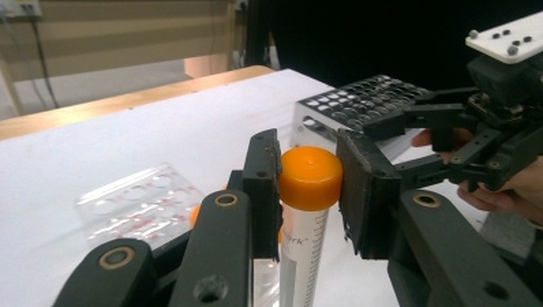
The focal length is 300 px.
Question: dist pixel (70, 232) to the orange-capped tube at pixel (309, 191)?
[A] 658mm [B] 286mm [C] 999mm [D] 434mm
Answer: B

Question: dist pixel (154, 78) to pixel (523, 83)?
[A] 20152mm [B] 4902mm [C] 2418mm [D] 9939mm
Answer: C

Question: dist pixel (48, 2) to pixel (289, 191)?
[A] 190mm [B] 390mm [C] 1633mm [D] 798mm
Answer: C

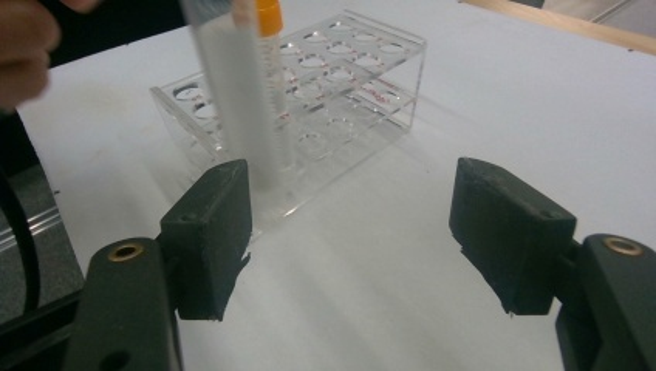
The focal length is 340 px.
Question: dist pixel (192, 221) to pixel (514, 300)?
[A] 70mm [B] 33mm
Answer: A

Question: dist pixel (587, 186) to pixel (266, 228)?
[A] 212mm [B] 1936mm [C] 443mm [D] 926mm
Answer: A

Question: dist pixel (175, 67) to pixel (161, 173)?
[A] 573mm [B] 306mm [C] 163mm
Answer: C

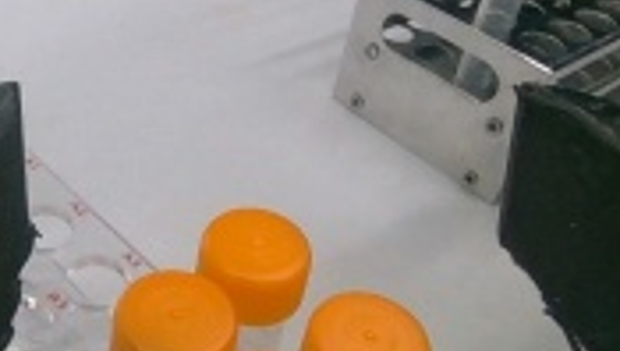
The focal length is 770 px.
Question: dist pixel (54, 132) to pixel (373, 58)?
[A] 550mm [B] 296mm [C] 159mm
Answer: C

Question: dist pixel (86, 186) to pixel (139, 218)?
[A] 18mm [B] 11mm [C] 7mm [D] 30mm
Answer: D

Question: dist pixel (274, 86) to pixel (593, 90)?
[A] 73mm [B] 153mm [C] 678mm [D] 322mm
Answer: B

